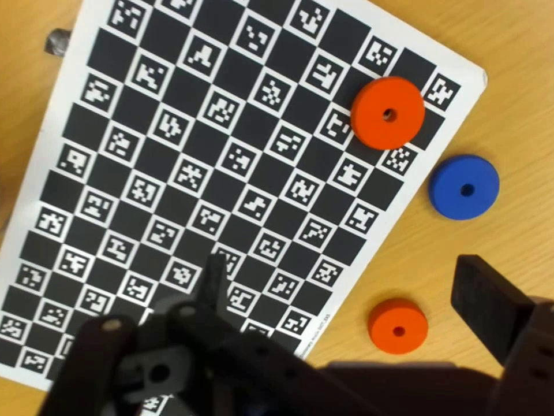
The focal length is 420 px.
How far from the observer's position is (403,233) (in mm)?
261

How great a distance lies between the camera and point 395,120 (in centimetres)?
21.9

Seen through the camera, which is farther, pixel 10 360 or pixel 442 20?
pixel 10 360

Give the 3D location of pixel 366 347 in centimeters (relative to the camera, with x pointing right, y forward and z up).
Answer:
(6.0, 28.8, -9.4)

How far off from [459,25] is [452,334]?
0.19 m

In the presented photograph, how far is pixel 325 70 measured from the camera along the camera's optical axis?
218mm

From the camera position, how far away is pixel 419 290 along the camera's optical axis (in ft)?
0.90

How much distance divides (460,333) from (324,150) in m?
0.16

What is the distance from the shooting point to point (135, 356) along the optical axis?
0.10m

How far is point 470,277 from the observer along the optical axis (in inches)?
5.83

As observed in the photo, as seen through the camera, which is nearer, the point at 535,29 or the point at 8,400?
the point at 535,29

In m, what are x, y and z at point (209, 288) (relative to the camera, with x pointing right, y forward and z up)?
(-0.021, 0.128, -0.024)

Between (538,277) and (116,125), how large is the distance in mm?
267

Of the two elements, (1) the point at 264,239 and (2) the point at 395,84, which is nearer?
(2) the point at 395,84

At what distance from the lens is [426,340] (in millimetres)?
286

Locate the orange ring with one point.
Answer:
(386, 320)

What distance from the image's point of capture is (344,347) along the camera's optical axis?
11.34 inches

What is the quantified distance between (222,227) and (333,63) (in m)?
0.11
